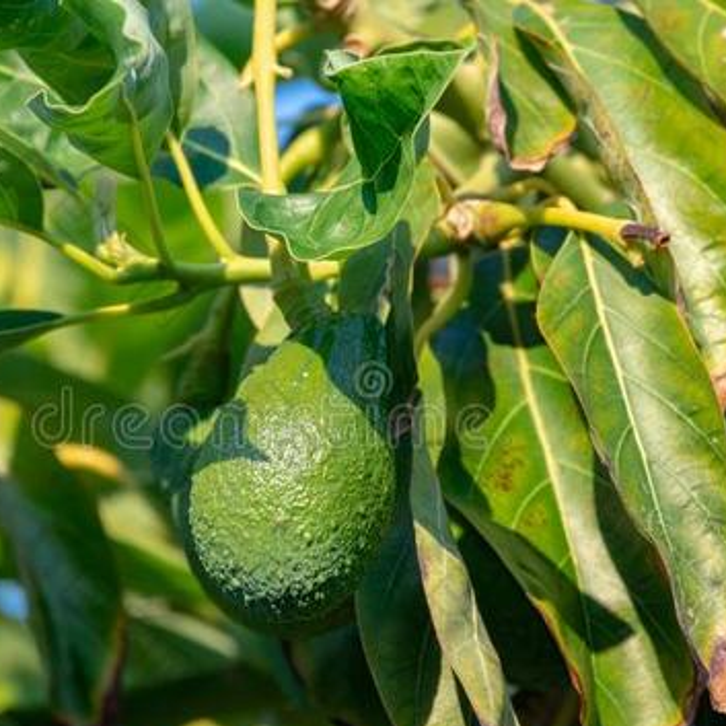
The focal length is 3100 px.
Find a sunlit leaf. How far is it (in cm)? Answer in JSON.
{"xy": [377, 153], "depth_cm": 92.5}
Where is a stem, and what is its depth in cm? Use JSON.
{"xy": [149, 196], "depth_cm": 99.9}
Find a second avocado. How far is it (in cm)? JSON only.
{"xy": [295, 480], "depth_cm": 94.0}
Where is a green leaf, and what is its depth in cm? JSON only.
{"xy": [657, 441], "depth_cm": 96.8}
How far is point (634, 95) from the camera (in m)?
1.067
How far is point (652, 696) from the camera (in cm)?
98.5
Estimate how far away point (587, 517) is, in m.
1.024
